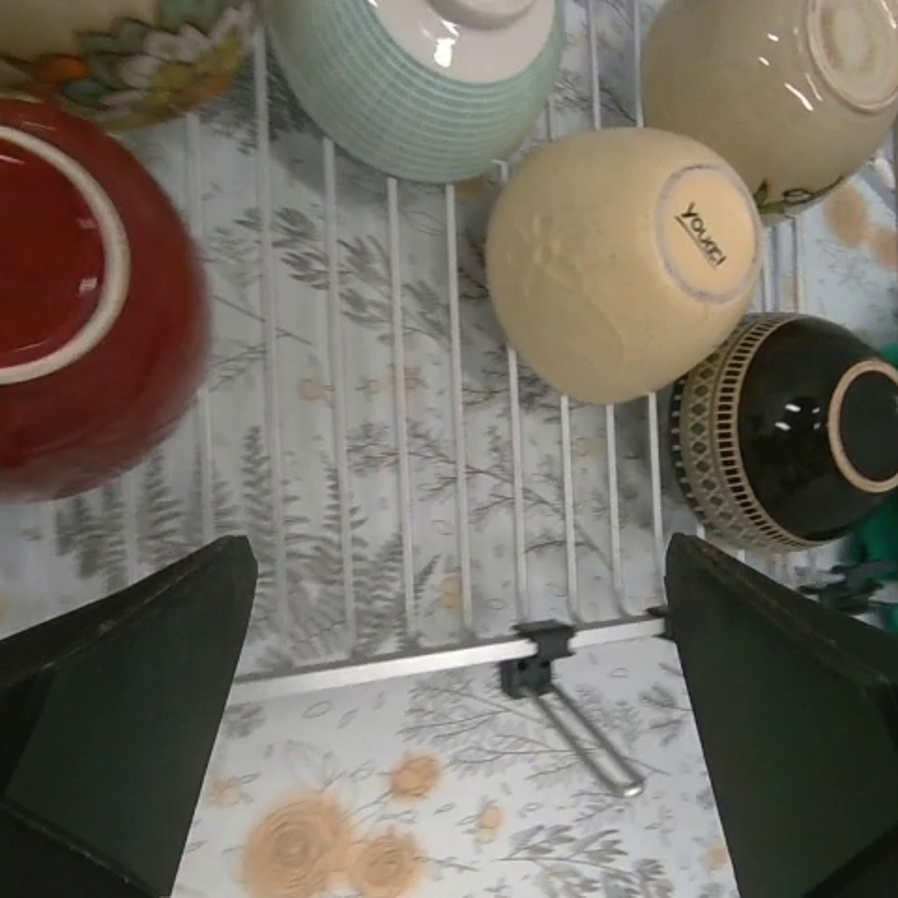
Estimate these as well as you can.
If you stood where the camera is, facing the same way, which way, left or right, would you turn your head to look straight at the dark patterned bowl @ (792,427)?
right
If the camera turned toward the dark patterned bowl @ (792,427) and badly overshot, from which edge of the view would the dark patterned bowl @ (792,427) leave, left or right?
left
